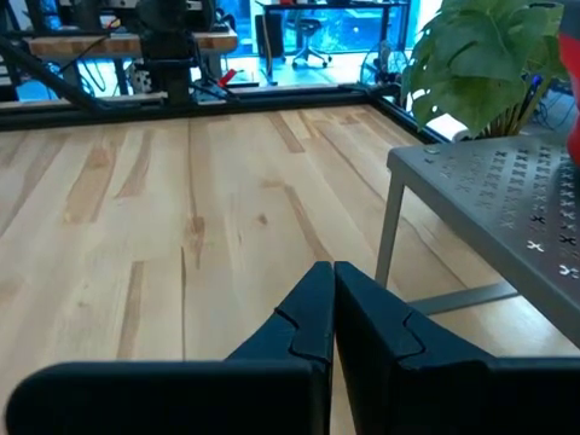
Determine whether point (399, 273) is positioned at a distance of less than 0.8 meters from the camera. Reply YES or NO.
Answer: YES
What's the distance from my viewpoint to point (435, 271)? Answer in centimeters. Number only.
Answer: 34.5
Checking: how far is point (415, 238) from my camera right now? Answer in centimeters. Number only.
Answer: 38.7
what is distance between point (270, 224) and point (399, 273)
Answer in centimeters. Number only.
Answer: 14.2
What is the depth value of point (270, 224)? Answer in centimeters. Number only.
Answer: 41.2
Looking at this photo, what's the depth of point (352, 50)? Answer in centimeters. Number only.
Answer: 423.9
